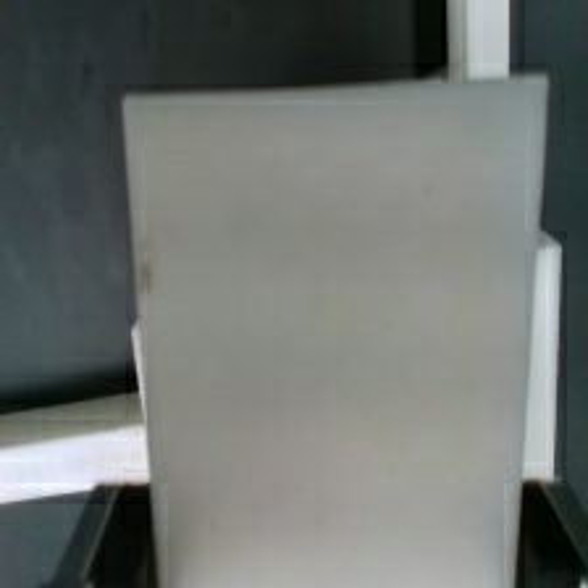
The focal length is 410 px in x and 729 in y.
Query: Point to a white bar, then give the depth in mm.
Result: (x=53, y=460), 245 mm
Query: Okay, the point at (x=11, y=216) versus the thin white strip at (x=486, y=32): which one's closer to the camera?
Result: thin white strip at (x=486, y=32)
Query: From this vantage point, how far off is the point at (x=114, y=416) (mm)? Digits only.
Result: 250
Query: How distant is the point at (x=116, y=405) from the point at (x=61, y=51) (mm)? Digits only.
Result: 121
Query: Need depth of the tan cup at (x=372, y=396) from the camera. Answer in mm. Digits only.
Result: tan cup not found
